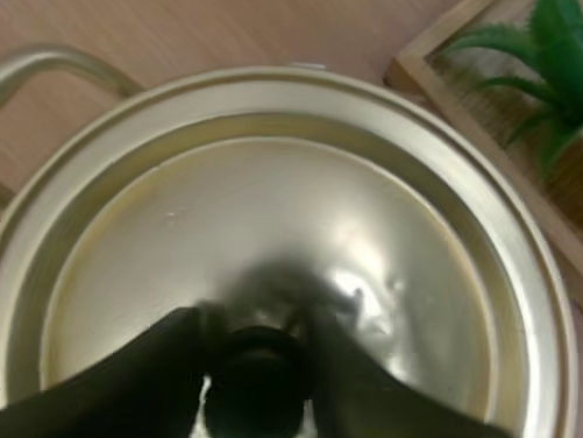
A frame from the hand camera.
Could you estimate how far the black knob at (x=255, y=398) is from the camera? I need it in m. The black knob at (x=255, y=398) has a depth from the camera of 0.111 m.
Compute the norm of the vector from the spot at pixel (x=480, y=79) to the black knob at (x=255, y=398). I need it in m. The real-world distance between the spot at pixel (x=480, y=79) and the black knob at (x=255, y=398) is approximately 0.160 m.
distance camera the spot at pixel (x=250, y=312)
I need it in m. The estimated depth of the spot at pixel (x=250, y=312) from the camera is 0.133 m.
